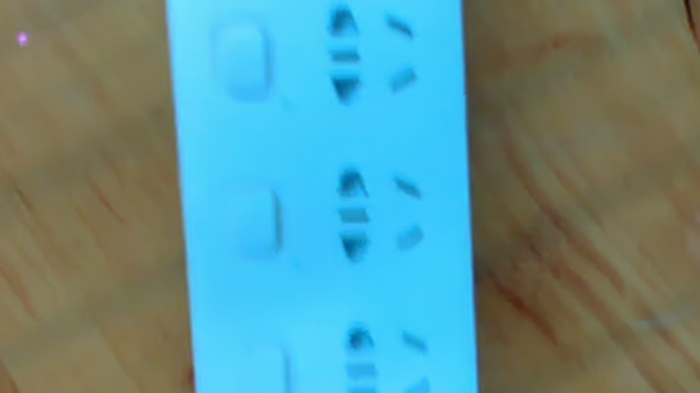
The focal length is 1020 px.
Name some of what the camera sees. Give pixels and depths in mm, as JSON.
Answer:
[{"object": "white power strip", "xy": [324, 100], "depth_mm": 266}, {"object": "small square buttons", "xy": [251, 222], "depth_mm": 270}]

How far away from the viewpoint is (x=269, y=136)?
268 millimetres

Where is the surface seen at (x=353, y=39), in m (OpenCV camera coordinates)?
(0.001, -0.040, 0.264)

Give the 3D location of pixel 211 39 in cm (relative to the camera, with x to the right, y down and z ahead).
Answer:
(-3.4, -3.9, 26.7)

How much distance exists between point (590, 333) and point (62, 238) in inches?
6.08

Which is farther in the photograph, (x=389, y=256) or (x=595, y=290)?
(x=595, y=290)

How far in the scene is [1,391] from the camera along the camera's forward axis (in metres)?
0.311

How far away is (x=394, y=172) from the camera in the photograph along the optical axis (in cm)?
26.6

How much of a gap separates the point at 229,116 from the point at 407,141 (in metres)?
0.046

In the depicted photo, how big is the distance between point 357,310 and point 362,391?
0.022m

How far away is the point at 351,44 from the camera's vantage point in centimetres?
26.4

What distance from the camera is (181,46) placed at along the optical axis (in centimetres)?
26.8

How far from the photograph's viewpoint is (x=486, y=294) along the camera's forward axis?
0.297m

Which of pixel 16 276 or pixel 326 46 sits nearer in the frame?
pixel 326 46

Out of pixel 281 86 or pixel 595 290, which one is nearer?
pixel 281 86

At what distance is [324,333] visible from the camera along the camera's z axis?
0.271 m

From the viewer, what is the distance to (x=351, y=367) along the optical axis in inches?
10.68

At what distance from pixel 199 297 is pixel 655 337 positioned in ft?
0.431
